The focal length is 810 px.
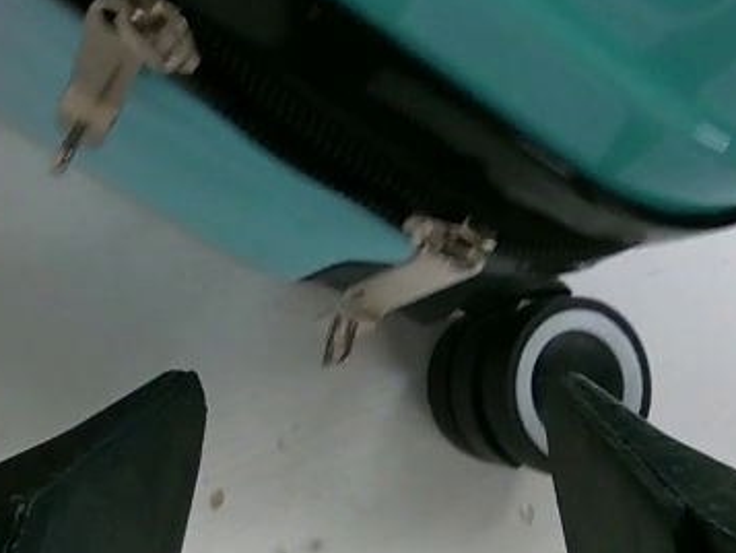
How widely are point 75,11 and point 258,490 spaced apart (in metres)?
0.14

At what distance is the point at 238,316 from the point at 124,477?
13.5 centimetres

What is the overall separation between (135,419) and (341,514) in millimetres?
140

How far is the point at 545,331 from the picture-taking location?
0.24 m

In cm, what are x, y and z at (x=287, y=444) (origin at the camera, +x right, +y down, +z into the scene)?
(-2.4, 5.0, 24.1)

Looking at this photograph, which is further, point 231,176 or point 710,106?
point 231,176

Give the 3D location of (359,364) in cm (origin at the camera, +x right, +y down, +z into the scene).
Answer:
(-0.2, 2.8, 25.7)

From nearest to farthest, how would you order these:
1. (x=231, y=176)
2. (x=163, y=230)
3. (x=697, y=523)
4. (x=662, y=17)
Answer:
(x=697, y=523) → (x=662, y=17) → (x=231, y=176) → (x=163, y=230)

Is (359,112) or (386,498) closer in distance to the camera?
(359,112)

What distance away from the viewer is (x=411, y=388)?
0.866 ft

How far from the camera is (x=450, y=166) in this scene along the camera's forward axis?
138 millimetres

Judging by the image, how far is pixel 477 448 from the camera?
0.830 ft

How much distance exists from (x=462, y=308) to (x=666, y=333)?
110mm

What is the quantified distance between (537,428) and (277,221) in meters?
0.10

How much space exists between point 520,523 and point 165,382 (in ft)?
0.57

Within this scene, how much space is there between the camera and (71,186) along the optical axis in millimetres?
228

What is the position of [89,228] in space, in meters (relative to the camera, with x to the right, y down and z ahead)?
(-0.077, -0.013, 0.228)

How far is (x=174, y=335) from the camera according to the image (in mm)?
233

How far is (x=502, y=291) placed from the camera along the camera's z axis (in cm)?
24.6

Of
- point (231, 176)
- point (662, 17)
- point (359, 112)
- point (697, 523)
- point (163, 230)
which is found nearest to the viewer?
point (697, 523)

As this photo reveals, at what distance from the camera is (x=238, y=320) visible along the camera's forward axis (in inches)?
9.53

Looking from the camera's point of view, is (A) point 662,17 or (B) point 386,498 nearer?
(A) point 662,17

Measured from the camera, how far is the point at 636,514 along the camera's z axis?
0.298ft
